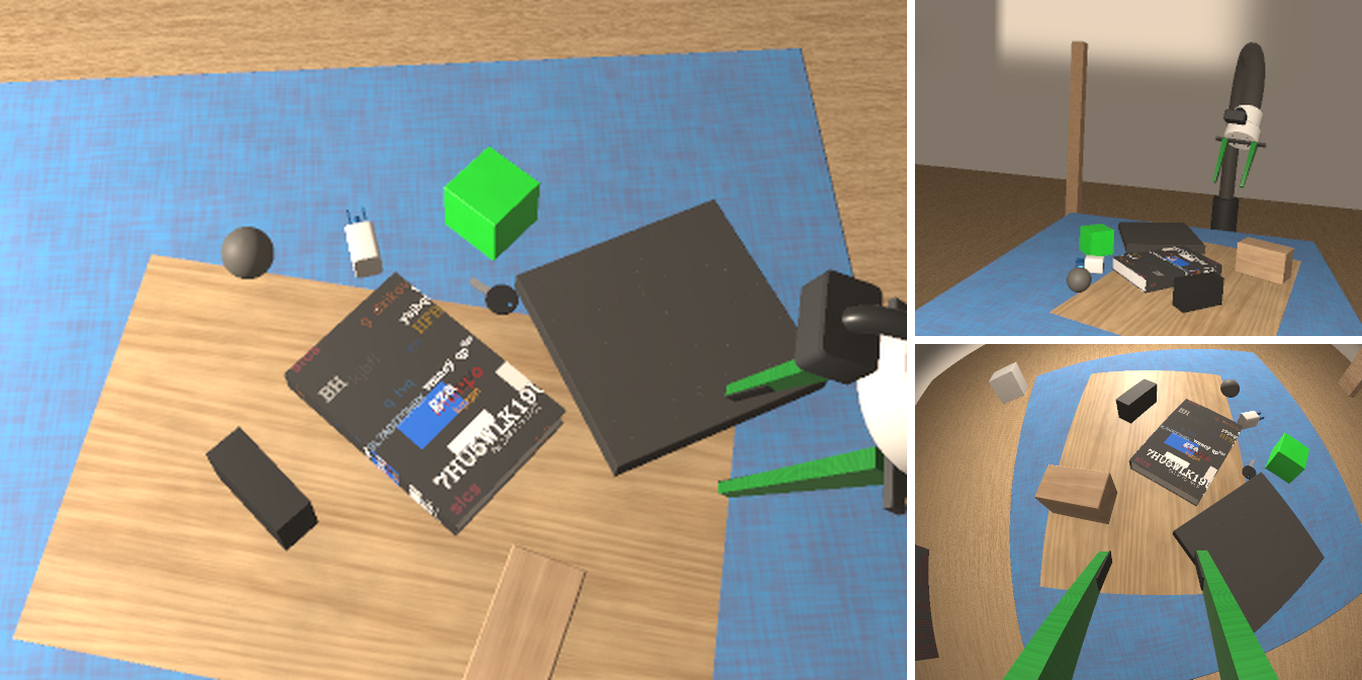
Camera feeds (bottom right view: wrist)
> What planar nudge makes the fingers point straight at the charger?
Just 16.7 cm right and 13.1 cm up.
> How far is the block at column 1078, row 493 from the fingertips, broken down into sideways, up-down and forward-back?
The move is 10.1 cm left, 1.8 cm up and 12.6 cm forward.
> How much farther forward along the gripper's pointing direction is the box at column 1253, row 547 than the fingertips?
Looks like 12.9 cm.
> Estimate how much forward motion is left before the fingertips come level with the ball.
Estimated 31.8 cm.
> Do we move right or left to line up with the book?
Easy: right.
